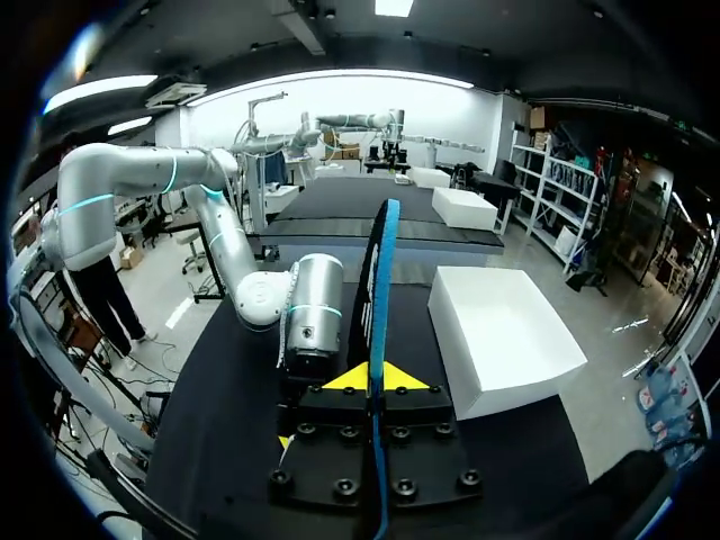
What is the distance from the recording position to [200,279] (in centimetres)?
195.7

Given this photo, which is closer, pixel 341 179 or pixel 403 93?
pixel 341 179

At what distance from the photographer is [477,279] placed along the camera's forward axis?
25.42 inches

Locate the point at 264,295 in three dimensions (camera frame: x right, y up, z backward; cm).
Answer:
(-19.7, -3.2, -38.2)

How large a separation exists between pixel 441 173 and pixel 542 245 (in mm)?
2381

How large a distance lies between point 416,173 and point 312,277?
2026mm

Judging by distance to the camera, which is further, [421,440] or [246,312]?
[246,312]

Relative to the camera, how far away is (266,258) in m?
1.677

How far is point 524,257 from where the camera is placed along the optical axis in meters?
2.804

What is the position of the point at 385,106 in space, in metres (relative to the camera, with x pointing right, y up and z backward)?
(0.152, 3.133, -3.517)

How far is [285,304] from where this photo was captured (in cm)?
39.9

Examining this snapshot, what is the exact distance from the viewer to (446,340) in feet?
1.734

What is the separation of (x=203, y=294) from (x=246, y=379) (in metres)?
1.845

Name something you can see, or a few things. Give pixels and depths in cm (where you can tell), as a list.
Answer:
- insole [381,281]
- shoebox [505,338]: 59.6 cm

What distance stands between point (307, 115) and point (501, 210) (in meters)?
3.511

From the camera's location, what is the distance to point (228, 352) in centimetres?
50.6

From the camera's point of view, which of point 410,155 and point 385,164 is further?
point 410,155

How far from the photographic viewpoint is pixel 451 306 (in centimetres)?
50.3
